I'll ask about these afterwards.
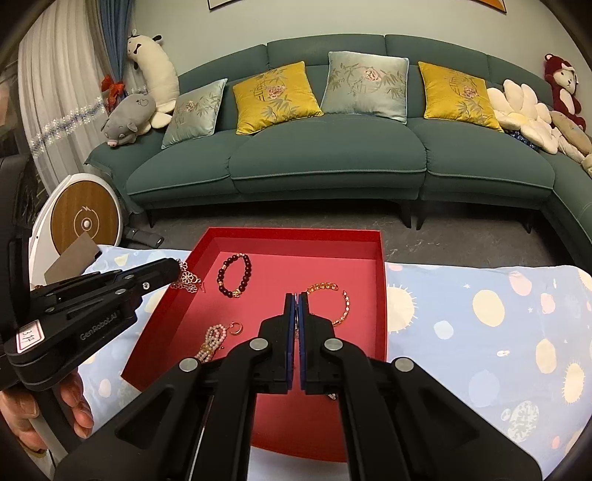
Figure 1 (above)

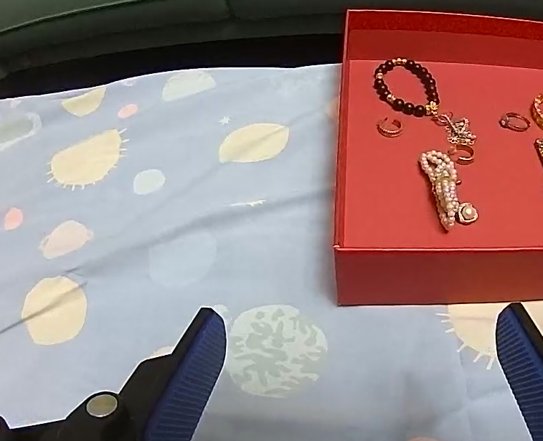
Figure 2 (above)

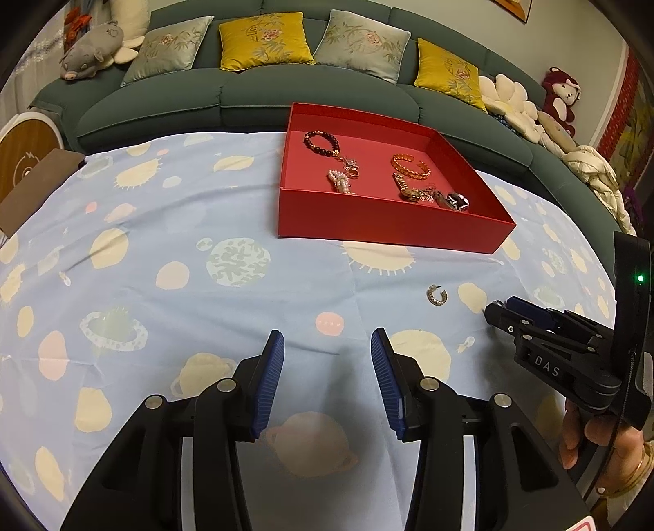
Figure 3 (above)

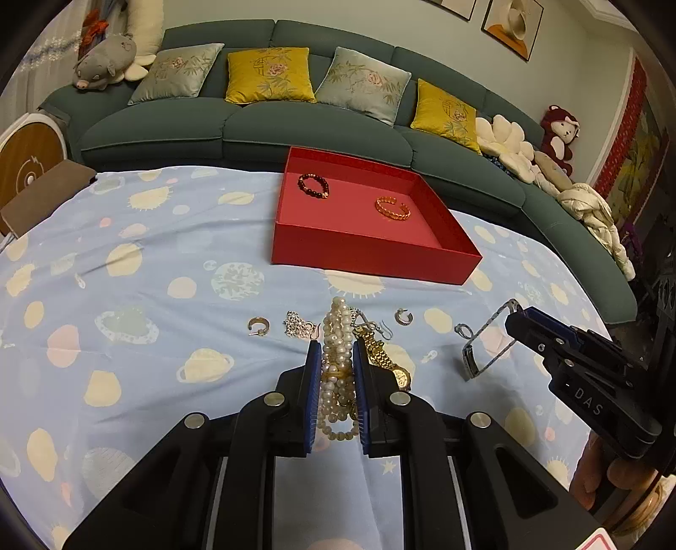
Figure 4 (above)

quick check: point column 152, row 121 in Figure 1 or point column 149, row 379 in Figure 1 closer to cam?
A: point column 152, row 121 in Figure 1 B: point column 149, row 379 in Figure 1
B: point column 149, row 379 in Figure 1

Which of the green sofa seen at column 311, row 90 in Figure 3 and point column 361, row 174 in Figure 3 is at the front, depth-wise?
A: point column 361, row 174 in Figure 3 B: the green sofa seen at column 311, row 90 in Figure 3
A: point column 361, row 174 in Figure 3

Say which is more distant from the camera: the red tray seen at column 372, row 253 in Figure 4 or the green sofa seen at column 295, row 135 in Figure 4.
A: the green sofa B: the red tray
A: the green sofa

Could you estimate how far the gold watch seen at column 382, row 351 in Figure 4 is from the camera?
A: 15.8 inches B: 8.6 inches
B: 8.6 inches

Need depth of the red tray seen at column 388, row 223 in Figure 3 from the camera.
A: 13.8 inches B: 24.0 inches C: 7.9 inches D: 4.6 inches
C: 7.9 inches

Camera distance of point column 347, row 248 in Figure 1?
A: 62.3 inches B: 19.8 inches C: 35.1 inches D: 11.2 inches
D: 11.2 inches

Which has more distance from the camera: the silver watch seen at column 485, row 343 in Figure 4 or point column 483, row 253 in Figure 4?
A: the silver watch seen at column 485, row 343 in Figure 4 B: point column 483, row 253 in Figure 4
B: point column 483, row 253 in Figure 4

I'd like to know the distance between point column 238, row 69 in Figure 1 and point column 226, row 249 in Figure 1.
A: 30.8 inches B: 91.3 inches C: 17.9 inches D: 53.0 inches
D: 53.0 inches

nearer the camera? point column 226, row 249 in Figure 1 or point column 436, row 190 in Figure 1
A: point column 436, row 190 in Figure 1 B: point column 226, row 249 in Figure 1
B: point column 226, row 249 in Figure 1

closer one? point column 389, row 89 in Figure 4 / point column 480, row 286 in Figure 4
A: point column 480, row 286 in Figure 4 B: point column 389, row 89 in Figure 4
A: point column 480, row 286 in Figure 4

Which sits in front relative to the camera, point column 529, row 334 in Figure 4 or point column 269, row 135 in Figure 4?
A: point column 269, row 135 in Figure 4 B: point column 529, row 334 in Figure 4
B: point column 529, row 334 in Figure 4

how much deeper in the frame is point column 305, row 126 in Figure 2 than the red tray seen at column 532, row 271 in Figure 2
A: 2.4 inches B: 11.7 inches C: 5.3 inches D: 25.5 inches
C: 5.3 inches

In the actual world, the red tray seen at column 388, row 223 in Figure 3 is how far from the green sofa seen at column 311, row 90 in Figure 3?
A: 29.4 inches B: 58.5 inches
A: 29.4 inches

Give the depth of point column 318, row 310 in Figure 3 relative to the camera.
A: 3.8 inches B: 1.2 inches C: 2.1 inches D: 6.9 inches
D: 6.9 inches

